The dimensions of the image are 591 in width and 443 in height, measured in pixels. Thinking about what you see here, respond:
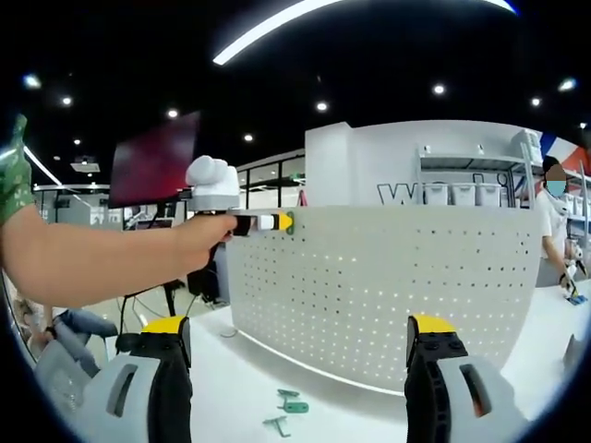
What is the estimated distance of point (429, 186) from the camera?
1679 mm

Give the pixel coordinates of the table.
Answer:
[332, 406]

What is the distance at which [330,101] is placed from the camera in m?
2.676

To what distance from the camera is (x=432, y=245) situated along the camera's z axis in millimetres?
237

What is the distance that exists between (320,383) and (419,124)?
305.2 cm

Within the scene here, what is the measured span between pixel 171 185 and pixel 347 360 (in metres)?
0.759

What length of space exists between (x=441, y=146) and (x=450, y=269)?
271.6 centimetres

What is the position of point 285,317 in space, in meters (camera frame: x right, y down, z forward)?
(-0.029, 0.200, 0.408)

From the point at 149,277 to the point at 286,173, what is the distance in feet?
13.479

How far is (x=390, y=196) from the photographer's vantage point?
2.456 m

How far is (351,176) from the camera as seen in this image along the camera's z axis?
8.585ft

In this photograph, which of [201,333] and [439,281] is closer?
[439,281]

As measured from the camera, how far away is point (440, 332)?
2.68 inches

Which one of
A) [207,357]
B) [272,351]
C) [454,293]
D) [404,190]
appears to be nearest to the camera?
[454,293]

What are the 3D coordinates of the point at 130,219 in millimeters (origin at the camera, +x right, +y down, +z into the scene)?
(-4150, -228, 3496)

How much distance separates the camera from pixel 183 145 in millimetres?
585

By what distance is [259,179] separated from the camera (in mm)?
4555

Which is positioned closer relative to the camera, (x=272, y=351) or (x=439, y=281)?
(x=439, y=281)
